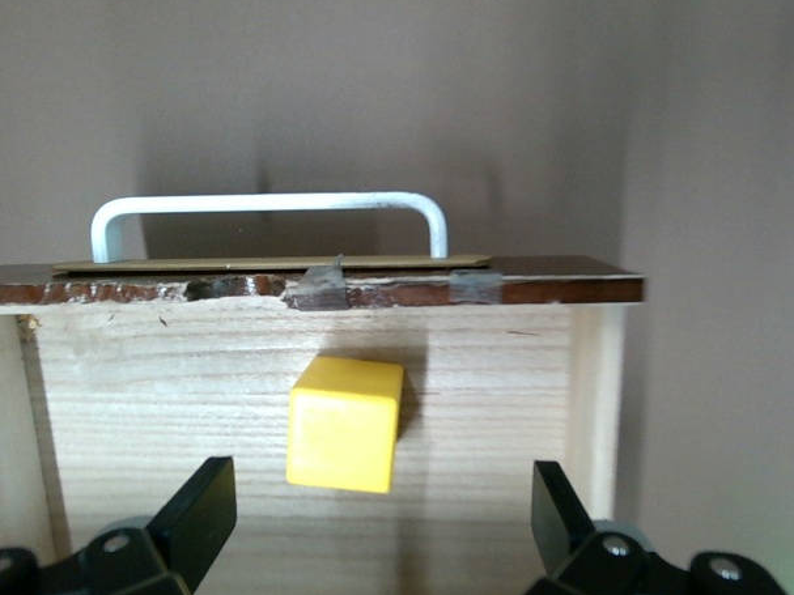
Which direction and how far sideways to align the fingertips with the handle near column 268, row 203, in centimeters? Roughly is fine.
Left by 6 centimeters.
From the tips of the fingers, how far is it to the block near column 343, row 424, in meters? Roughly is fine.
0.07 meters.
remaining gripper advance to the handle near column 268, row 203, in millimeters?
77 millimeters.
